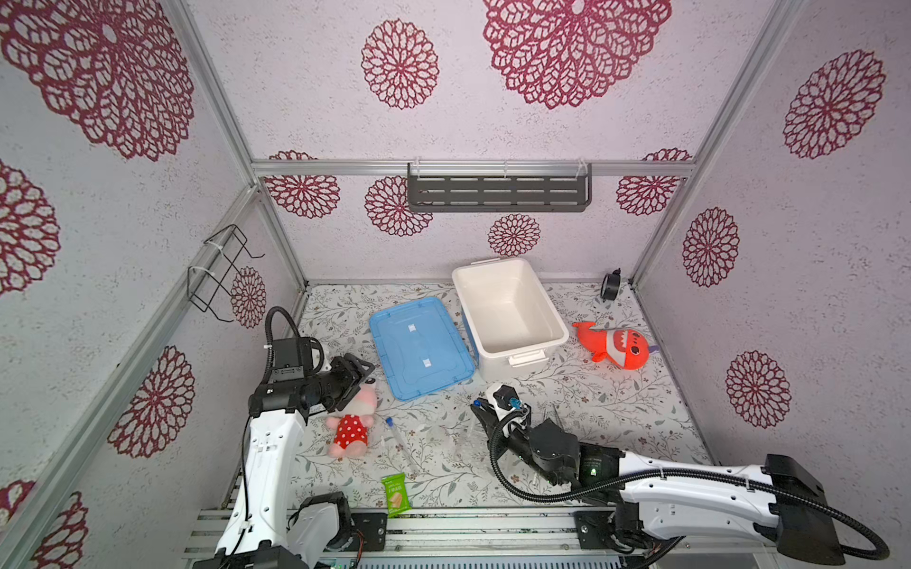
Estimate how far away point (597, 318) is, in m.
1.142
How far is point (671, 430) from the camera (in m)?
0.900
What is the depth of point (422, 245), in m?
1.174
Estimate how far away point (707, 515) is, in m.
0.548
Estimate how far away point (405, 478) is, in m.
0.830
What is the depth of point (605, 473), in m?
0.542
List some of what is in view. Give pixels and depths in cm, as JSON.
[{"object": "blue plastic bin lid", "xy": [420, 352], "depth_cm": 106.6}, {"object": "aluminium base rail", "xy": [540, 534], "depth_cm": 76.9}, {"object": "aluminium frame post", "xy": [669, 236], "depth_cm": 110.5}, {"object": "white plastic storage bin", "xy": [511, 318], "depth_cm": 115.1}, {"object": "green snack packet", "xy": [398, 501], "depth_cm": 78.5}]
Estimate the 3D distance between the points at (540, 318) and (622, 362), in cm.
24.8
